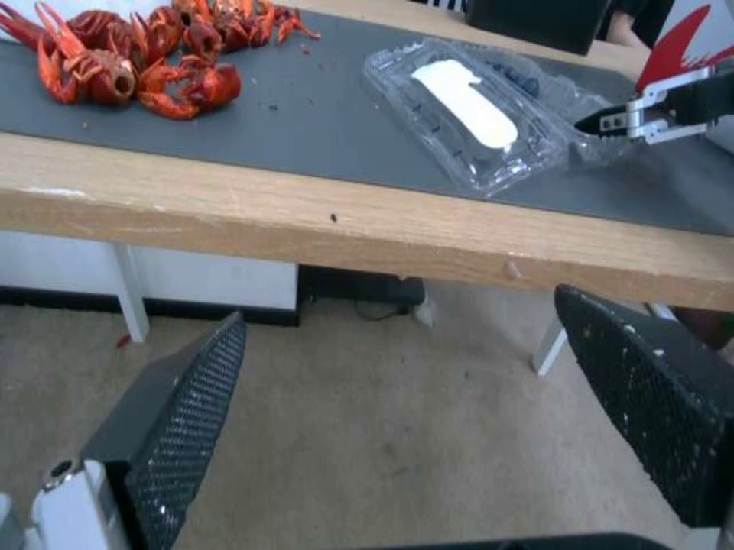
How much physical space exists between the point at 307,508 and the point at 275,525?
2.92 inches

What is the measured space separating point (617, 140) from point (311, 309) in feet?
3.244

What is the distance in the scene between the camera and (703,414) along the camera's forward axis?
0.225 ft

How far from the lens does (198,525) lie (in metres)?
0.801

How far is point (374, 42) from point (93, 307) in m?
1.049

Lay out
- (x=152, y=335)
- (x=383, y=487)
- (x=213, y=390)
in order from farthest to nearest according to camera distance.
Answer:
(x=152, y=335) → (x=383, y=487) → (x=213, y=390)

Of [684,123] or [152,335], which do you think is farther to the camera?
[152,335]

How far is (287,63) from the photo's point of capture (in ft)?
1.287

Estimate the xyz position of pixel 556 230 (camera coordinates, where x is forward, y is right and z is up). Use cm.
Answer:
(26.4, 13.5, 2.8)

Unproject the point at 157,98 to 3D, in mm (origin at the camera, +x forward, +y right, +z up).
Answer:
(268, -152, 101)

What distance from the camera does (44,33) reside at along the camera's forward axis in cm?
27.7

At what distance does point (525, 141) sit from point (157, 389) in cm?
30.7

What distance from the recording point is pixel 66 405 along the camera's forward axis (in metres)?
0.927

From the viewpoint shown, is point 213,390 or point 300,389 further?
point 300,389

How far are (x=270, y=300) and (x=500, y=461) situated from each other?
741 mm

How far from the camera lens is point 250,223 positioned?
0.217 m

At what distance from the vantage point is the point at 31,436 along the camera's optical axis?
2.861 feet

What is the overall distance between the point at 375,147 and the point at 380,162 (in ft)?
0.060

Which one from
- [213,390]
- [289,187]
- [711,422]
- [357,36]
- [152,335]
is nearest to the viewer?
[711,422]

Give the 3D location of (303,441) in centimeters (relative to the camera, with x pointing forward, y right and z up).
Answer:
(94.9, -16.0, -30.1)

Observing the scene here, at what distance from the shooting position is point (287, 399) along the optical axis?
1.017 metres

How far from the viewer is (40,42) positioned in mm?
267
